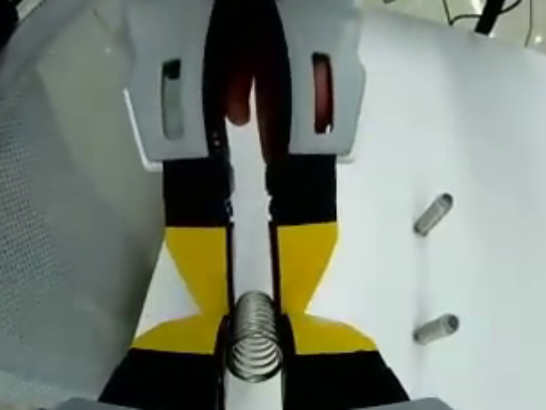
**Question:** What's the depth to the spring at (255, 333)?
**Answer:** It's 11.6 centimetres away.

**Question:** Give an estimate of the distance between point (480, 324) and the spring at (255, 333).
**Answer:** Roughly 26.9 centimetres.

**Question:** Find the distance between point (460, 281) and the camera.
**Answer:** The depth is 31.1 centimetres.

**Question:** distance camera point (360, 156)
**Answer:** Depth: 36.9 centimetres.

**Question:** Could you estimate how far point (56, 58) is from the camera?
**Answer:** Around 25.8 centimetres.

